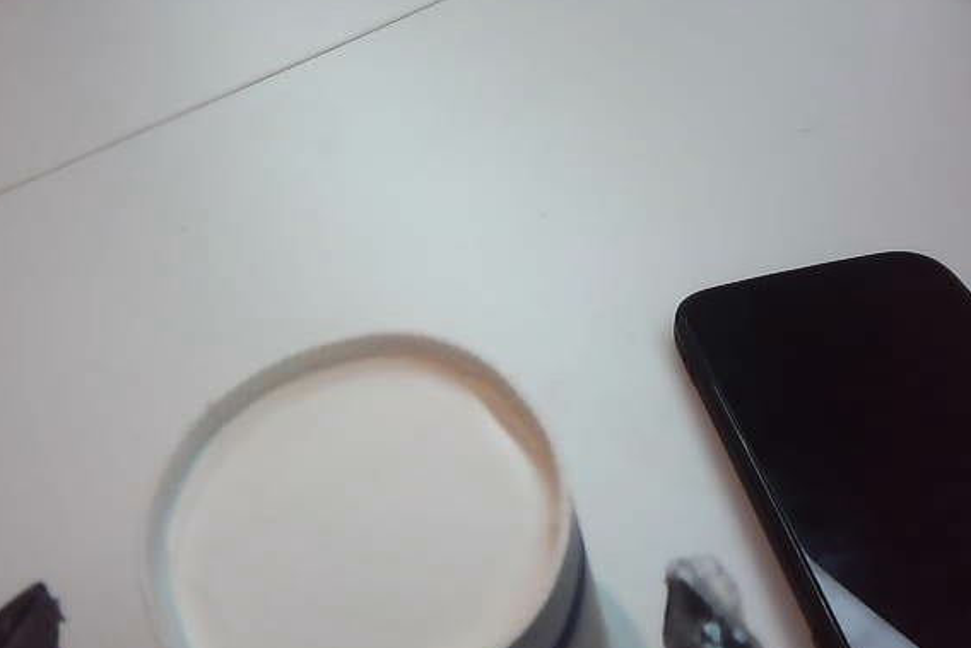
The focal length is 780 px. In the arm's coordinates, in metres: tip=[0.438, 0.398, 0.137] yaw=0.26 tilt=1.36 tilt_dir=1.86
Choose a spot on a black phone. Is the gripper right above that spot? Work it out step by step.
Black phone: at (855, 445)
Going straight down, the gripper lands at: (383, 635)
Error right in the image ≈ 0.101 m
Error up in the image ≈ 0.070 m
Image right, in the arm's axes = (cos(yaw), sin(yaw)) = (cos(0.26), sin(0.26)) = (0.966, 0.257)
Image up, in the arm's axes = (-sin(yaw), cos(yaw)) = (-0.257, 0.966)
Move = error right × image right + error up × image up = 0.101 × (0.966, 0.257) + 0.070 × (-0.257, 0.966) = (0.080, 0.094) m
Target = tip + move = (0.438, 0.398) + (0.080, 0.094) = (0.518, 0.492) m
Length of the move = √(0.080² + 0.094²) = 0.123 m
Lined up (within 0.02 m)? 0.123 ≥ 0.02, so no
